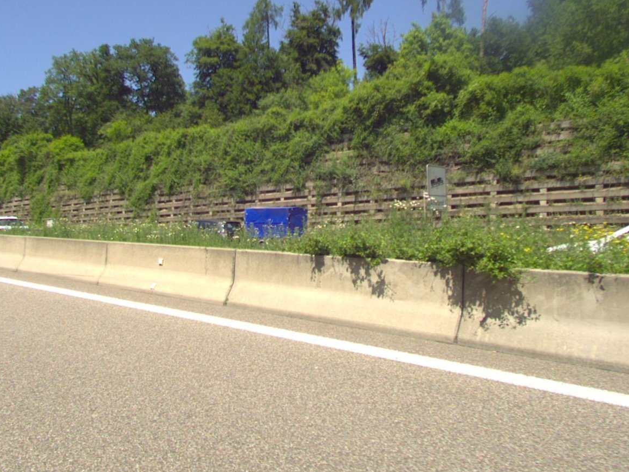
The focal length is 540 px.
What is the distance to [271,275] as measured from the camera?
24.9 ft

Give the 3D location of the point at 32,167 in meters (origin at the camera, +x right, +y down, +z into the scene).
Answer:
(-32.99, -7.73, 60.29)

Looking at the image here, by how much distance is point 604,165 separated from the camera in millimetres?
26085

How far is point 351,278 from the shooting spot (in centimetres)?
684

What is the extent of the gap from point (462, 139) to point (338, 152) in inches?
334

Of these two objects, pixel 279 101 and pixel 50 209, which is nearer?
pixel 50 209

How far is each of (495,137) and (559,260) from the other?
81.8 feet

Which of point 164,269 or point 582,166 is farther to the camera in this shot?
point 582,166

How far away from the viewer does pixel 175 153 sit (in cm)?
4535

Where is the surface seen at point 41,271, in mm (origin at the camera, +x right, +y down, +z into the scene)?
(-5932, 764, 11357)

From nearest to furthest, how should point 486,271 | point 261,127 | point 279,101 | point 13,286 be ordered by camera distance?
point 486,271, point 13,286, point 261,127, point 279,101

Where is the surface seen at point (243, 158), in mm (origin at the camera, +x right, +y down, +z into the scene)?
(-5366, -5657, 40019)

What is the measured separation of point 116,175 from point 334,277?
47918 mm

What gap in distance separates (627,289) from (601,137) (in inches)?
961

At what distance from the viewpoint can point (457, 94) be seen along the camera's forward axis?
31.9m

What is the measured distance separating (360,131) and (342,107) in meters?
2.92

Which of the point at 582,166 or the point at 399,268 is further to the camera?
the point at 582,166

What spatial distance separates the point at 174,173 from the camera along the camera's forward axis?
146 feet

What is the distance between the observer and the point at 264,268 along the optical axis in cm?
767

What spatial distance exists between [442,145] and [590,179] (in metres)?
7.87

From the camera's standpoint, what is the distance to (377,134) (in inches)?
1340

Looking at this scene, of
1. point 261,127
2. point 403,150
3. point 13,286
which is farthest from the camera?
point 261,127

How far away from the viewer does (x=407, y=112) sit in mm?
32718
